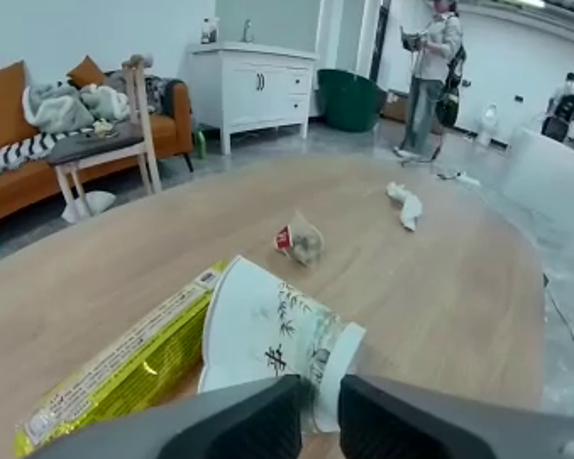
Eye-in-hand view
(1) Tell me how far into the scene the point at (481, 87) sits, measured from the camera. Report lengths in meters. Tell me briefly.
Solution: Somewhere near 3.98 m.
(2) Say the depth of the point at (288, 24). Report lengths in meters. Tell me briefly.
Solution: Around 2.40 m.
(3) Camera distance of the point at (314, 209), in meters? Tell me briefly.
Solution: Close to 0.35 m.
